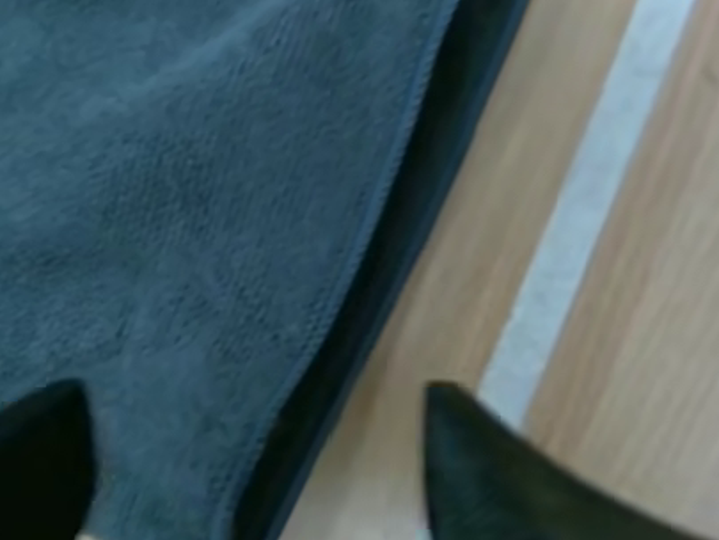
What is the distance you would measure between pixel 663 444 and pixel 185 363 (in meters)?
0.109

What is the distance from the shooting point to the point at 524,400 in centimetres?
16.2

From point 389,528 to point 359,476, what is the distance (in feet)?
0.045

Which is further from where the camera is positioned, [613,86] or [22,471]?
[613,86]

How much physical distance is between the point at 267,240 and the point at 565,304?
7.1cm

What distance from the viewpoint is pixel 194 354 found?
0.161 metres

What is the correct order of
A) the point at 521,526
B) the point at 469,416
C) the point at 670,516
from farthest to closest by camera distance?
the point at 670,516, the point at 469,416, the point at 521,526

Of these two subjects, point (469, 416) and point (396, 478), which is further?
point (396, 478)

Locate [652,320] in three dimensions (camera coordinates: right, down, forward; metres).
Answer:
(0.065, 0.011, 0.156)

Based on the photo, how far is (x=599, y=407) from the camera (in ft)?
0.519

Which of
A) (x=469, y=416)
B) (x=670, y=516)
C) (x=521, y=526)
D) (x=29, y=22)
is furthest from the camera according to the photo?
(x=29, y=22)

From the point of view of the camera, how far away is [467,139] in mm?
169

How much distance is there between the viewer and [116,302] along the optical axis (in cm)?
16.9

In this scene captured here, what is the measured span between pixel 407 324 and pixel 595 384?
0.045 meters

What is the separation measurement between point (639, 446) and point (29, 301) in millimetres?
152

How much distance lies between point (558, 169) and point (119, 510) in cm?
13.1

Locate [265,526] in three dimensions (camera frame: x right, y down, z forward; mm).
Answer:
(-23, 62, 169)

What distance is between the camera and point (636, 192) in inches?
6.26

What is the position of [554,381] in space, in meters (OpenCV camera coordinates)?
(0.045, 0.025, 0.161)

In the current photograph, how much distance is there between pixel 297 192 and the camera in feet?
0.509

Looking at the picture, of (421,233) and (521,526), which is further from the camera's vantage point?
(421,233)

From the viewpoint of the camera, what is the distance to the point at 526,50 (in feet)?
0.551

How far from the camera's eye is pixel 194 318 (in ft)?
0.532
